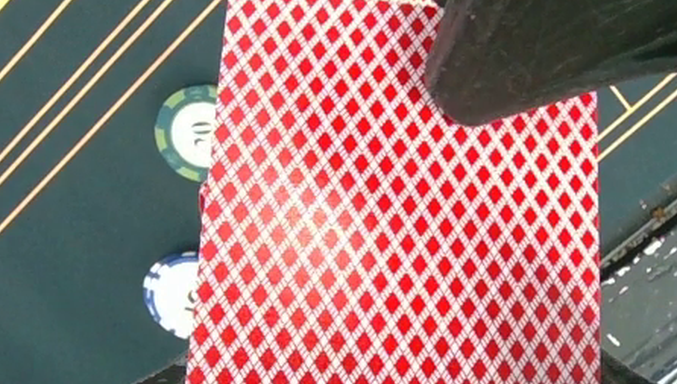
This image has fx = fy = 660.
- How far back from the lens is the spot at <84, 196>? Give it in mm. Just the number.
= 301
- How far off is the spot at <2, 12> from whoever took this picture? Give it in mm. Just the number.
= 284
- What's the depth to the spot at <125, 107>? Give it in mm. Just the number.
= 291
